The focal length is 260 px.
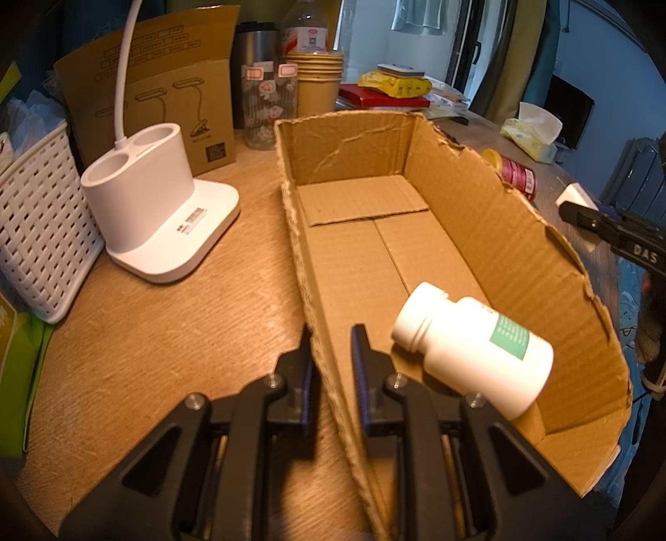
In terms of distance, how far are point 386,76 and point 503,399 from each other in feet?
1.569

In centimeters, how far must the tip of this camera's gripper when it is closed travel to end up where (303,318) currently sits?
1.9

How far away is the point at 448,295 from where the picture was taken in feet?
0.499

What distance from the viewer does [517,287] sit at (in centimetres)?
12.3

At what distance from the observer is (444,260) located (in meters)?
0.169

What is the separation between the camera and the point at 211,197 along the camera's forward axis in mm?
184

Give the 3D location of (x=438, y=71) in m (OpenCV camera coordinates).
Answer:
(0.881, -1.611, 1.486)

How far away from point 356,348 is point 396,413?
4.2 centimetres

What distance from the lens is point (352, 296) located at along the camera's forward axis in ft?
0.492

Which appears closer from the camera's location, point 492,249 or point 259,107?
point 492,249

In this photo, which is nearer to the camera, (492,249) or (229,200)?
(492,249)

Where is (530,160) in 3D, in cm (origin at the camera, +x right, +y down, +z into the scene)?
(41.5, -22.4, 37.4)

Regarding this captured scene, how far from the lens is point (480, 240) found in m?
0.151

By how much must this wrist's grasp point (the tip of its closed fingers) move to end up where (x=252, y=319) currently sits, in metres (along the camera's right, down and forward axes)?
(-0.043, -0.006, 0.005)

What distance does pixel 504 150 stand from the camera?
1.227 feet

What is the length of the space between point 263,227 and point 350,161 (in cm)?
9.6

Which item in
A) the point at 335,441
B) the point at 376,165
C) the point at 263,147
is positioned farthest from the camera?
the point at 263,147

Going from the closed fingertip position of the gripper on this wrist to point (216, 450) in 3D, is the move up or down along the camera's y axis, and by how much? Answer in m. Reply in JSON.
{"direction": "down", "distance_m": 0.020}

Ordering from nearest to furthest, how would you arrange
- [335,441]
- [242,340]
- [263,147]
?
[335,441], [242,340], [263,147]

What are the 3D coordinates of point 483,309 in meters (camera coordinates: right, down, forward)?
(0.067, 0.018, 0.097)

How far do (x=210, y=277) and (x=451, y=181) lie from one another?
18.2 centimetres

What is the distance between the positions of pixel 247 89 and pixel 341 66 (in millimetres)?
119

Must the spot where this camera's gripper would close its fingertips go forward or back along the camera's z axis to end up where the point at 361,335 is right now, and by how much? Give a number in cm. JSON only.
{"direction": "back", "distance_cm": 1.9}

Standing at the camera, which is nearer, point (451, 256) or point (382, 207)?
point (451, 256)

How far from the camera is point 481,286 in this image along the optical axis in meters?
0.154

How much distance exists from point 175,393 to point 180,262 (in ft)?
0.260

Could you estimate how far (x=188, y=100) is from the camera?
168mm
